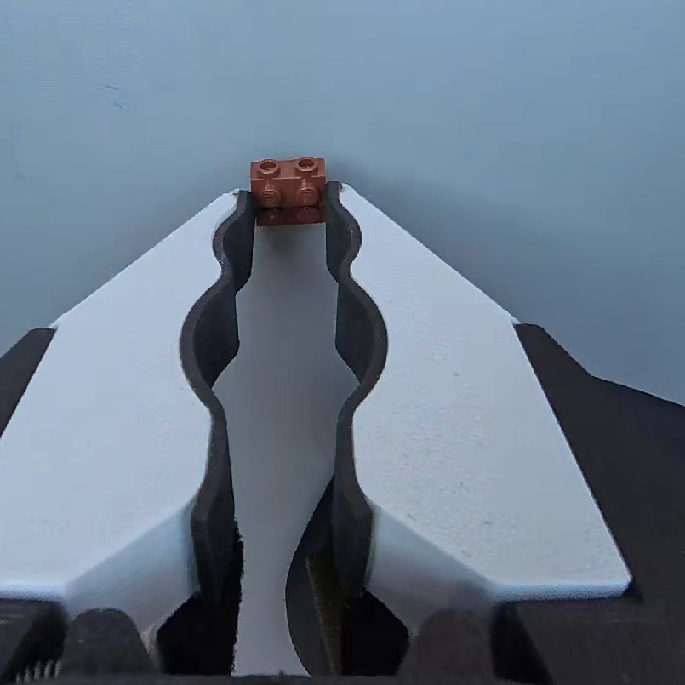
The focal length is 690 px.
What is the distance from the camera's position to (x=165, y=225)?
15.7cm

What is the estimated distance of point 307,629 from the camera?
0.209 m

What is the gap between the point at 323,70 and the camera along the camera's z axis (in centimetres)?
14.4

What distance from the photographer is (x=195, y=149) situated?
0.149 meters

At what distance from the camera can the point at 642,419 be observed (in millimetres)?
186

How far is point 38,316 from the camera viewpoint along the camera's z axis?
166 millimetres

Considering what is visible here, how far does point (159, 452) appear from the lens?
0.078 metres

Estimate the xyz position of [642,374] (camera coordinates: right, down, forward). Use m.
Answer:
(0.080, 0.007, 0.194)

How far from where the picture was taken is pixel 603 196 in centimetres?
16.7

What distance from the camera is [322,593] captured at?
0.658 feet
